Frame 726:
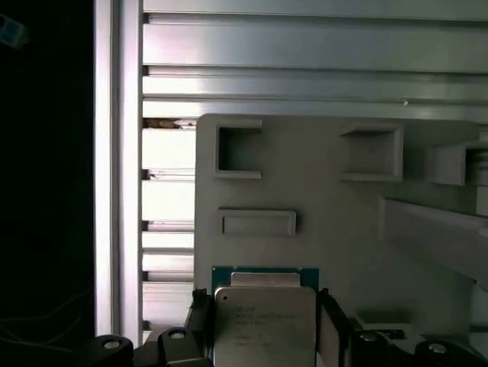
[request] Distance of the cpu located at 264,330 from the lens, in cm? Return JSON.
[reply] {"estimate_cm": 14.9}
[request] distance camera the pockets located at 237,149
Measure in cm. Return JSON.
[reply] {"estimate_cm": 27.7}
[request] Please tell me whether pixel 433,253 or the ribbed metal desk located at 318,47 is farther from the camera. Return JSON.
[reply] {"estimate": "ribbed metal desk located at 318,47"}
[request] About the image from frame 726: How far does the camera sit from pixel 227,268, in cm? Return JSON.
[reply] {"estimate_cm": 15.4}
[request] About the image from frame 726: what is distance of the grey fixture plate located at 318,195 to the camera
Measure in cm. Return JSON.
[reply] {"estimate_cm": 27.8}
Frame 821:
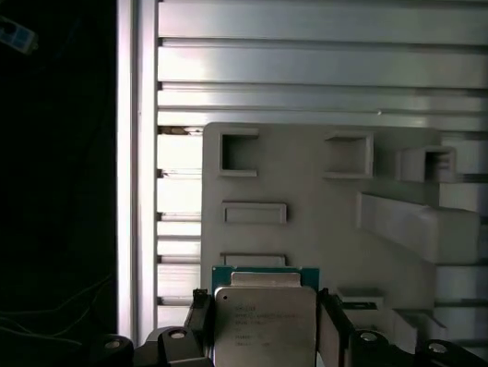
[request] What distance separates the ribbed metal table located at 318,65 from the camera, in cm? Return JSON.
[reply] {"estimate_cm": 33.3}
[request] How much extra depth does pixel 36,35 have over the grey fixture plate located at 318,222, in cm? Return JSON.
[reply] {"estimate_cm": 80.1}
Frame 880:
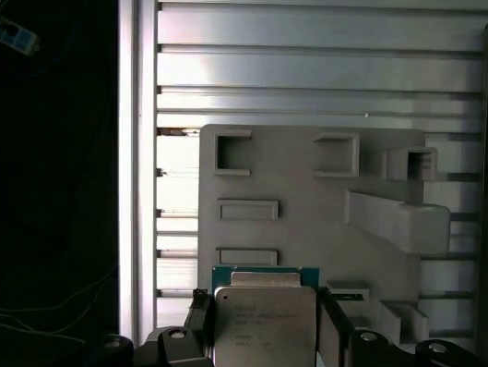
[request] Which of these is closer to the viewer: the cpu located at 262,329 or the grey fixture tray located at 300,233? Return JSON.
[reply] {"estimate": "cpu"}
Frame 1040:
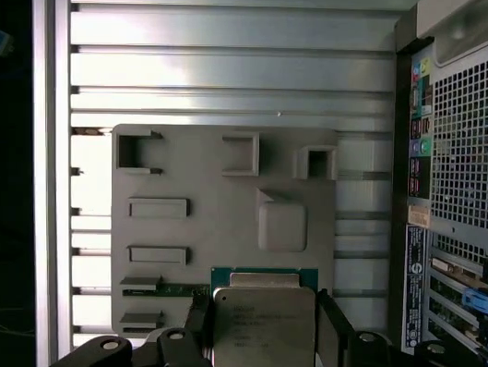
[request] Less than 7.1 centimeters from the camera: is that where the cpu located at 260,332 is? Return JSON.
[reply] {"estimate": false}
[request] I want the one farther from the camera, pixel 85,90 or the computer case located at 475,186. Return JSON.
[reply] {"estimate": "pixel 85,90"}
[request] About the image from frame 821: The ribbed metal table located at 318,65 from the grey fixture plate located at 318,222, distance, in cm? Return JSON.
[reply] {"estimate_cm": 14.3}
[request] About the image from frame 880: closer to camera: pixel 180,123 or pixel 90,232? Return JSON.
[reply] {"estimate": "pixel 180,123"}
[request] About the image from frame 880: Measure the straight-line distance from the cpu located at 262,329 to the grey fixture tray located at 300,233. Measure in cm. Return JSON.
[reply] {"estimate_cm": 21.0}
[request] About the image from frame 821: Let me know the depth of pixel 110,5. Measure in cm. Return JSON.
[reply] {"estimate_cm": 114.5}
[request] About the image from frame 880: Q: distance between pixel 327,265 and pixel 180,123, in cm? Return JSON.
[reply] {"estimate_cm": 19.9}
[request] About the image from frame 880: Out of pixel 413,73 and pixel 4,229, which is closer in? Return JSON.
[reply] {"estimate": "pixel 413,73"}
